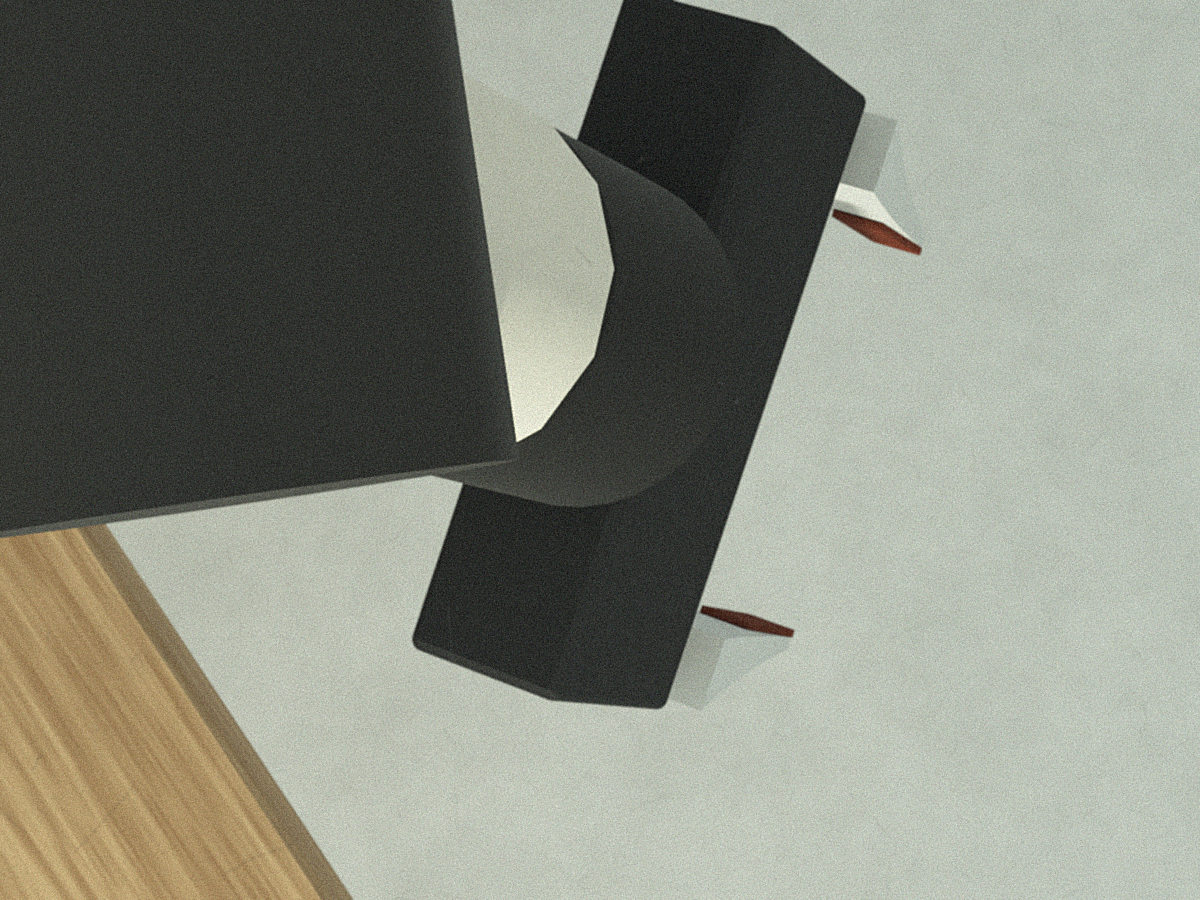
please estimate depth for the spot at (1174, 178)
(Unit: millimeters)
Around 1488mm.

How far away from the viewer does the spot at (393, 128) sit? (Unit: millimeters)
Around 305mm.

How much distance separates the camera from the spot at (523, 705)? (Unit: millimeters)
Around 1484mm.

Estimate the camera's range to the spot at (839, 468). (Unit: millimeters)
Around 1486mm.

